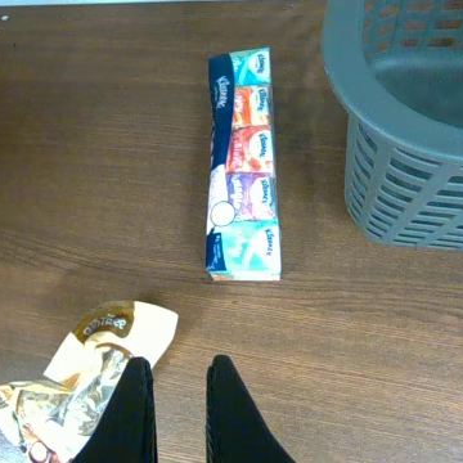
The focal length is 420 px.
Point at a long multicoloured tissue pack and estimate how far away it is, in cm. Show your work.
Pixel: (242, 169)
Opposite edges: (211, 164), (274, 164)
Size in the image = 274 − 211 = 63 px
Real size ≈ 6.7 cm
Depth = focal length × real size / size in the image = 420 × 6.7 / 63 = 44.7 cm
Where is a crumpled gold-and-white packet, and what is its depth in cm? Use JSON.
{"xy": [79, 378], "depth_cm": 41.4}
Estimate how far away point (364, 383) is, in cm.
40.6
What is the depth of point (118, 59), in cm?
60.2
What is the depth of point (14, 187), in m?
0.562
